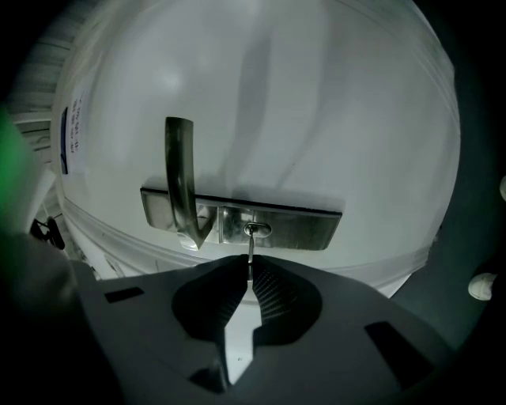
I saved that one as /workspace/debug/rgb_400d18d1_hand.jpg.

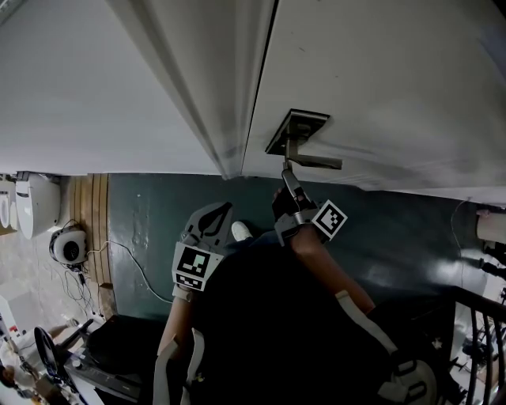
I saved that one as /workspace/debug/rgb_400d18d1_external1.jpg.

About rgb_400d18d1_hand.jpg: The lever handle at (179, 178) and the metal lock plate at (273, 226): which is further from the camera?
The metal lock plate
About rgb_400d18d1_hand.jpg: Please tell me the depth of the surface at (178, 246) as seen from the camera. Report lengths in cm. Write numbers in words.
Twenty centimetres
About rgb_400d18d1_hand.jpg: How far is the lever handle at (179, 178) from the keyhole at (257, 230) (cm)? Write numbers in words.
Twelve centimetres
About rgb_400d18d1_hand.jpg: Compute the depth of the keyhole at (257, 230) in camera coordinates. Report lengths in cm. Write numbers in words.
Seventeen centimetres
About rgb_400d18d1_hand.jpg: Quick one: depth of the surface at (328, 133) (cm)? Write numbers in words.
Thirteen centimetres
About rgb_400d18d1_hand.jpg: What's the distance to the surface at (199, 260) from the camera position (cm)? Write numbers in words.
Twenty-one centimetres
